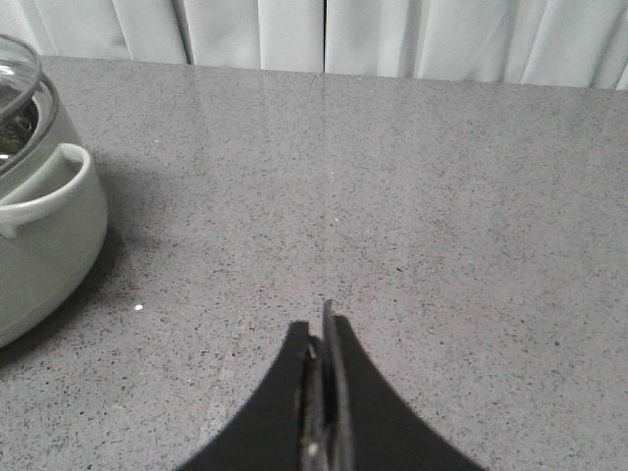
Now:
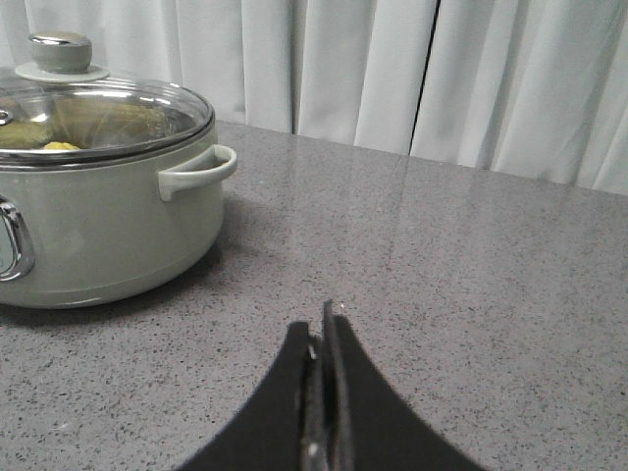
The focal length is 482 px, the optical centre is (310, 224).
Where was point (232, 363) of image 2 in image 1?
[140, 402]
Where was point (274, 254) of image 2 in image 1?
[178, 242]
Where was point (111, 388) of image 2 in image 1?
[2, 465]
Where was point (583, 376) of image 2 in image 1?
[516, 331]
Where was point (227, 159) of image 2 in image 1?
[80, 162]
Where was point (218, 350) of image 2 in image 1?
[122, 388]
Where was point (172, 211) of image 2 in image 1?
[25, 244]
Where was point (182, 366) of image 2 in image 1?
[82, 419]
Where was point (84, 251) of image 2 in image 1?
out of view
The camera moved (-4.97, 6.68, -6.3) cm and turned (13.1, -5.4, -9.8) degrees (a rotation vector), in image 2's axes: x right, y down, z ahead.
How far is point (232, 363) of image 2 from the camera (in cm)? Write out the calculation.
Match in image 1: (140, 402)
Lens distortion: small
Without the rotation = (140, 402) rotated by (-13.1, 5.4, 9.8) degrees = (134, 500)
Shift in y = 500 − 363 = 137 px
Pixels from centre = 500 − 224 = 276 px
Depth = (focal length × move down − pixels from centre × move ahead) / shift = (482 × 6.68 − 276 × (-6.3)) / 137 = (3219.76 − (-1738.8)) / 137 = 4958.56 / 137 = 36.2 cm
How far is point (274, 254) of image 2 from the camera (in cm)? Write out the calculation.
Match in image 1: (178, 242)
Lens distortion: small
Without the rotation = (178, 242) rotated by (-13.1, 5.4, 9.8) degrees = (212, 334)
Shift in y = 334 − 254 = 80 px
Pixels from centre = 334 − 224 = 110 px
Depth = (focal length × move down − pixels from centre × move ahead) / shift = (482 × 6.68 − 110 × (-6.3)) / 80 = (3219.76 − (-693)) / 80 = 3912.76 / 80 = 48.9 cm
